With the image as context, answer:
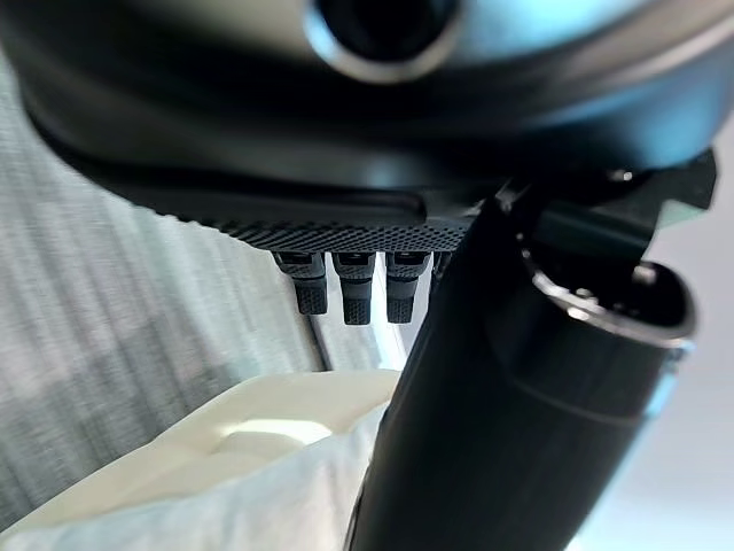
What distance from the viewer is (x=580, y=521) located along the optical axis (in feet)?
0.216

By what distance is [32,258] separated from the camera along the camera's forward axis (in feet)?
1.618

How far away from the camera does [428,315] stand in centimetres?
7.1

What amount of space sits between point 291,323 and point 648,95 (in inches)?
27.80

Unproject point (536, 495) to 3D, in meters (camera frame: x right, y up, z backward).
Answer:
(0.027, -0.036, -0.061)

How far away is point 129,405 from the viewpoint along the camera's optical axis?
543 mm

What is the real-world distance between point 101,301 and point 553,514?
0.699m

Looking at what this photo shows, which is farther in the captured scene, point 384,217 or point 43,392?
point 43,392

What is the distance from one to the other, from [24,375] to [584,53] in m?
0.705

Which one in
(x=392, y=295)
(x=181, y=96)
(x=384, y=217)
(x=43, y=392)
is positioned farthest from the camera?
(x=43, y=392)

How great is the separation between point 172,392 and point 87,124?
0.639 meters

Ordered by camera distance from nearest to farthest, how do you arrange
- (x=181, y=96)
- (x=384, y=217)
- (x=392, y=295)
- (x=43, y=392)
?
(x=181, y=96) → (x=384, y=217) → (x=392, y=295) → (x=43, y=392)

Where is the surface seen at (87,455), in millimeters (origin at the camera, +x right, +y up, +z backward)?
(-393, -221, -459)

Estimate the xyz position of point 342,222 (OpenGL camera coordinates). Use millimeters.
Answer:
(-8, 14, -71)

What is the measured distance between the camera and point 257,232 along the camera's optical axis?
0.090 metres

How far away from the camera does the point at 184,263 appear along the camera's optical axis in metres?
0.678

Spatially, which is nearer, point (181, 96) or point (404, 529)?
point (181, 96)

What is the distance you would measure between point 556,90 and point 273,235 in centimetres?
7.3

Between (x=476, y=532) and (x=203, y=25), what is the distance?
91 millimetres

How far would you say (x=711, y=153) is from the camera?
0.056 m

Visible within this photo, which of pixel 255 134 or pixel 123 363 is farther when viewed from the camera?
pixel 123 363

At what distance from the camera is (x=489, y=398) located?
5.9 cm

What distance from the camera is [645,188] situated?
0.180 ft
